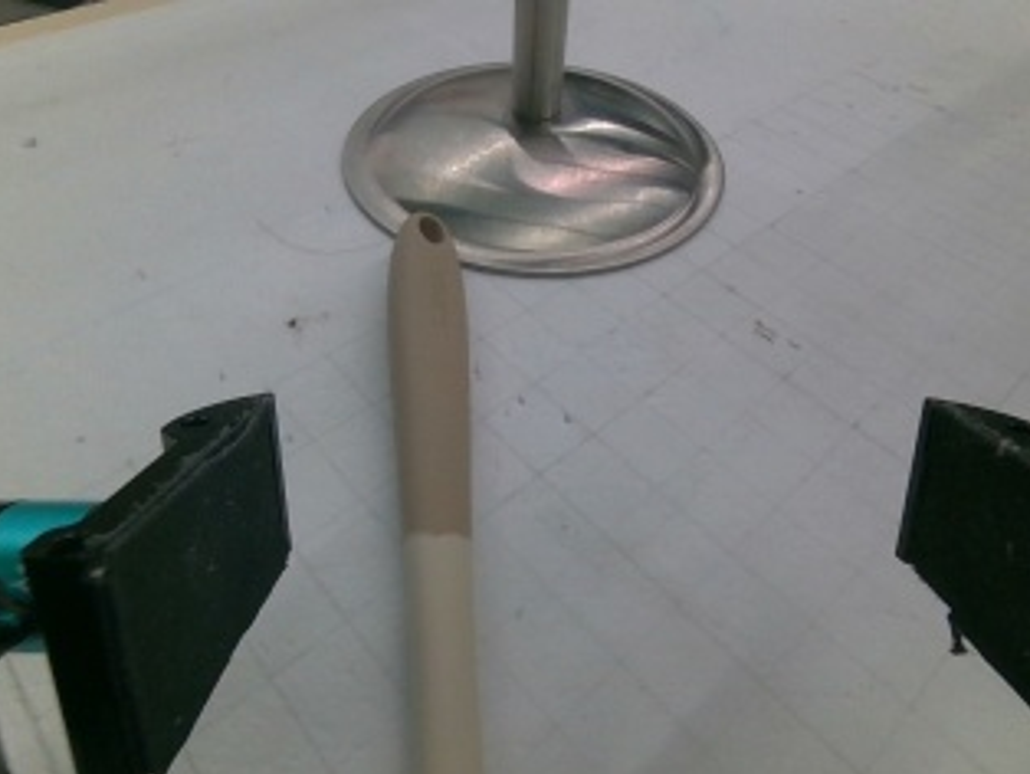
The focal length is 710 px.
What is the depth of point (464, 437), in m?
0.183
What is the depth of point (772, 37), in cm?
36.6
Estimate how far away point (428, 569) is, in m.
0.163
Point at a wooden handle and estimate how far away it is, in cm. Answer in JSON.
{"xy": [428, 319], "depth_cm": 20.0}
